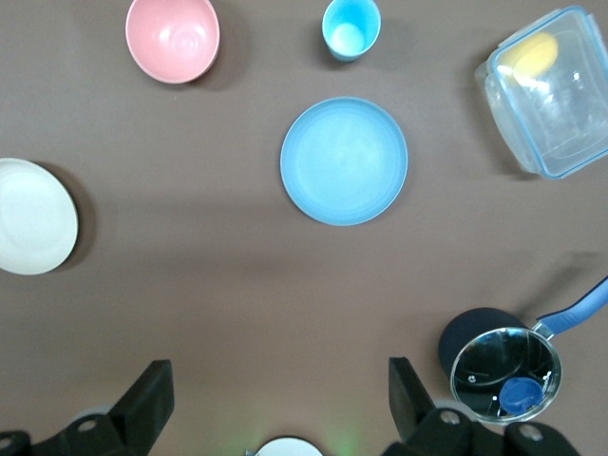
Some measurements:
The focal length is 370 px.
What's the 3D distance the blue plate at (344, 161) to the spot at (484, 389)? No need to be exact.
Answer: 44 centimeters.
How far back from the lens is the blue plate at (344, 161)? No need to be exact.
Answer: 60 centimeters.
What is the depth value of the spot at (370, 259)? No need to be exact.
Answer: 63 centimeters.
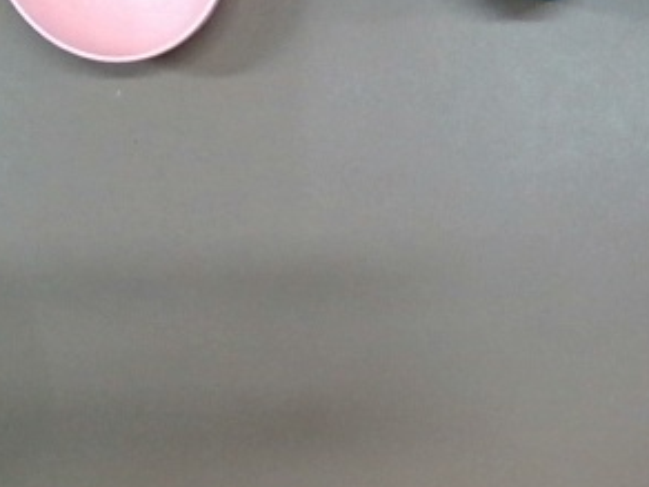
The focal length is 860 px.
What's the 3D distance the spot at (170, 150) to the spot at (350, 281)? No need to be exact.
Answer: 14 centimeters.
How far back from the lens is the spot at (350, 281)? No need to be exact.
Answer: 58 centimeters.
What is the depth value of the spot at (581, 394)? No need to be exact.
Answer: 57 centimeters.
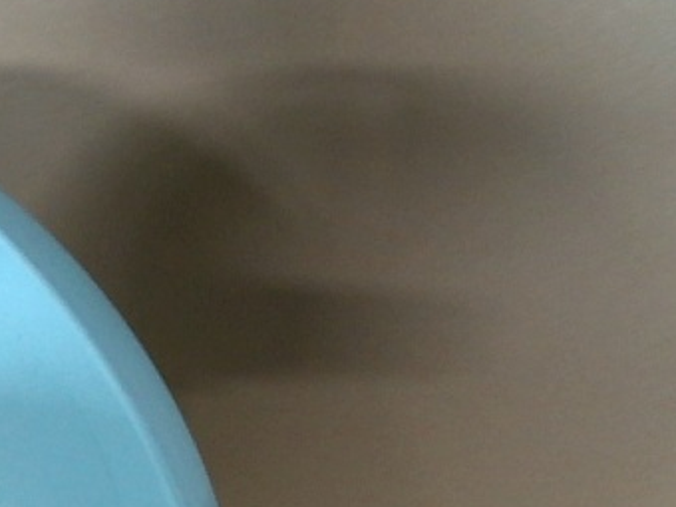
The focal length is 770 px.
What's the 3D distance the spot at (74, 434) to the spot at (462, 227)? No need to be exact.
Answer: 14 centimeters.
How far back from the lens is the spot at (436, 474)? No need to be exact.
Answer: 28 centimeters.
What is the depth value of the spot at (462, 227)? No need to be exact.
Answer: 25 centimeters.
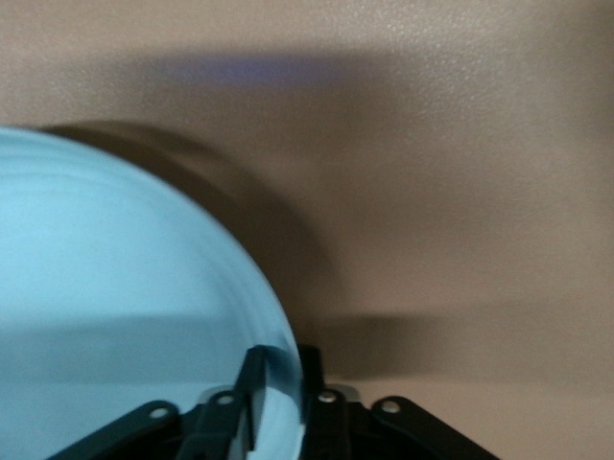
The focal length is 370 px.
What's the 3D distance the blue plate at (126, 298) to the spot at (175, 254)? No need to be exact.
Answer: 3 centimeters.
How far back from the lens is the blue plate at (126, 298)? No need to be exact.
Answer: 15 centimeters.
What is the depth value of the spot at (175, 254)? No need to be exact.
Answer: 14 centimeters.
